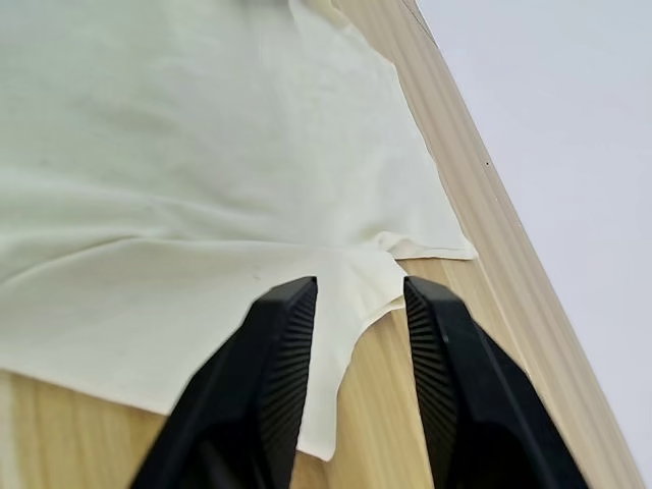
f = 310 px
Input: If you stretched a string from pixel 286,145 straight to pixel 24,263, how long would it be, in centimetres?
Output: 18 centimetres
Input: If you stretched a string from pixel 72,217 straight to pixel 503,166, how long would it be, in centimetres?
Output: 62 centimetres
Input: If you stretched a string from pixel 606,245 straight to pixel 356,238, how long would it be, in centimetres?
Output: 46 centimetres
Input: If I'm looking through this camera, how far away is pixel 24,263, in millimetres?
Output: 134 millimetres
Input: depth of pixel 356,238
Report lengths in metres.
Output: 0.25 metres
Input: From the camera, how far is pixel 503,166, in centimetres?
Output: 56 centimetres
